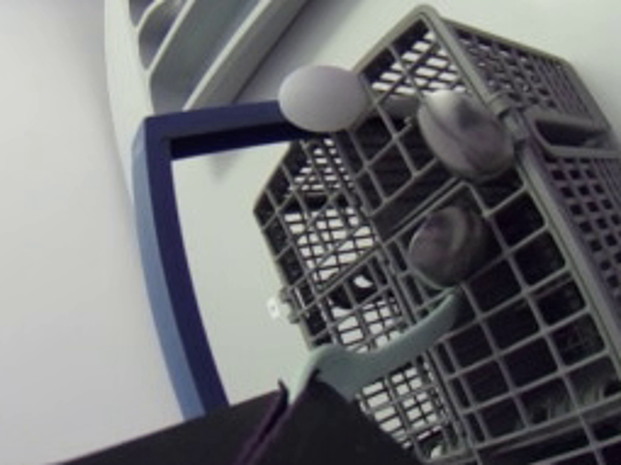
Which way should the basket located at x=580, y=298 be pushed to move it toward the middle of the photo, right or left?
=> left
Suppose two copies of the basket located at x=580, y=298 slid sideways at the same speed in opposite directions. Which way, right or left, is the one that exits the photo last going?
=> left
